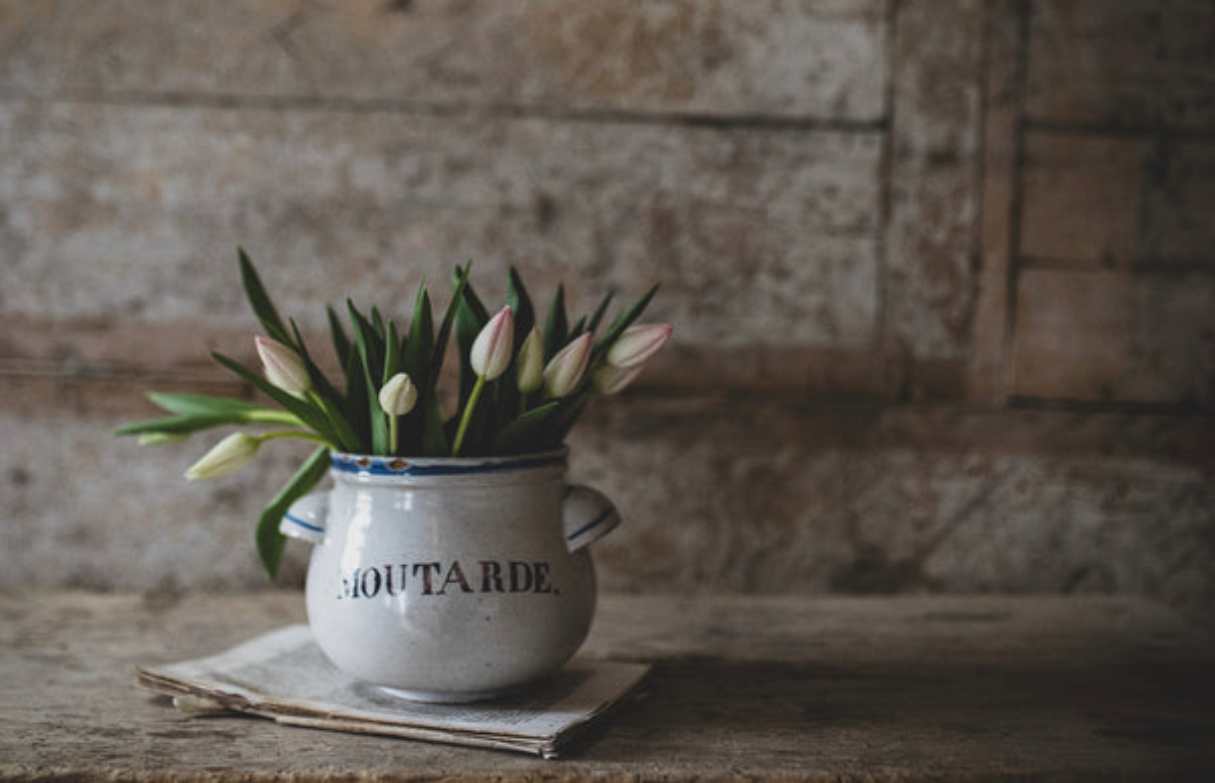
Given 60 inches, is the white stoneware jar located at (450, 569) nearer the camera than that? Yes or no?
yes
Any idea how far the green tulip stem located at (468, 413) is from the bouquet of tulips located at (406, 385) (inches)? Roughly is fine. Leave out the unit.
2
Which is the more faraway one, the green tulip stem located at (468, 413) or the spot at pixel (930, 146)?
spot at pixel (930, 146)
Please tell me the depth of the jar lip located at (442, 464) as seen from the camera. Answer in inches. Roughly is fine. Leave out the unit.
34
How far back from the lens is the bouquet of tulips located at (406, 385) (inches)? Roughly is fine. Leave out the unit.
34
